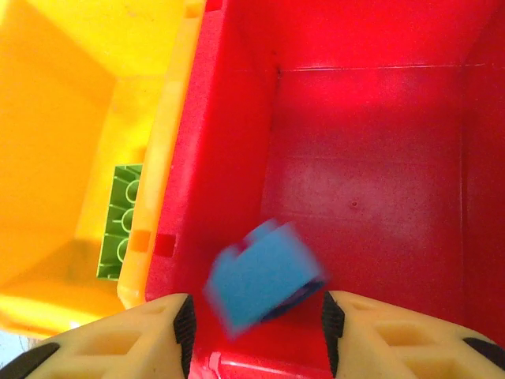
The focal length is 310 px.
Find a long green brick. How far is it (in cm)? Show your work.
Pixel: (118, 221)
Endpoints: (109, 279), (128, 164)
Apparent size = √((128 − 109)² + (279 − 164)²) = 117 px
Real size ≈ 6.2 cm
Distance from the camera = focal length × real size ÷ apparent size = 310 × 6.2 ÷ 117 = 16.4 cm
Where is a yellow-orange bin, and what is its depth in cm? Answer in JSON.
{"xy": [71, 118], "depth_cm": 18.8}
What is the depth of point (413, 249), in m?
0.144
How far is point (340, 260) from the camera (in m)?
0.151
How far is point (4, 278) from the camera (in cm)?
15.7
